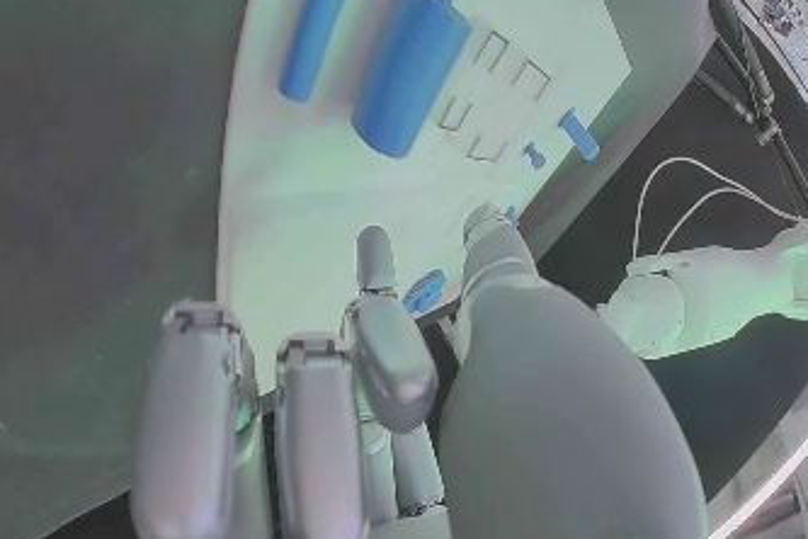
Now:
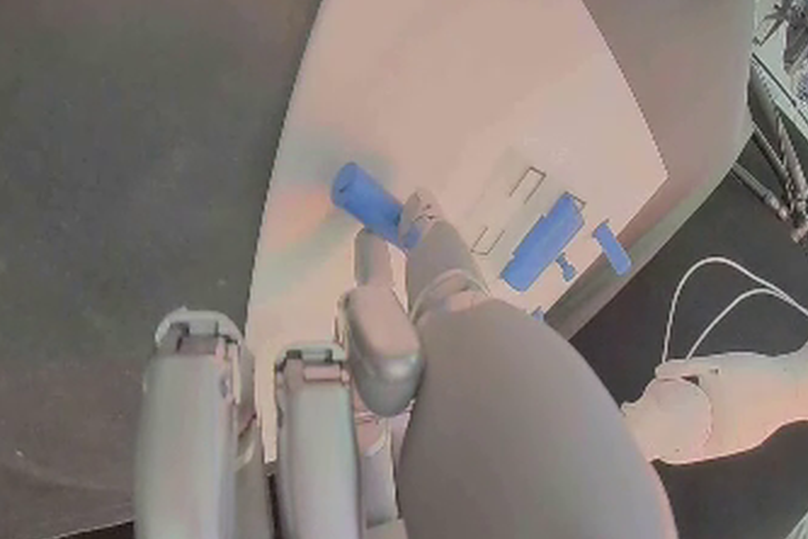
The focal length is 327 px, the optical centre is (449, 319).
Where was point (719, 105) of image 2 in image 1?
[680, 0]
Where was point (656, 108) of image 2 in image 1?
out of view
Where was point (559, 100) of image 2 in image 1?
out of view
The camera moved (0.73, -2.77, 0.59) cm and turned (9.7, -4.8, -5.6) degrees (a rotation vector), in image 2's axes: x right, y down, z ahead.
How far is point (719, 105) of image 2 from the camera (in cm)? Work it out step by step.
In image 1: (680, 0)
Lens distortion: too large to triangulate
Depth by eye: about 26.1 cm
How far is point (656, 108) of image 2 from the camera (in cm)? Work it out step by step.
In image 1: out of view, so can't triangulate
Depth by eye: about 20.1 cm
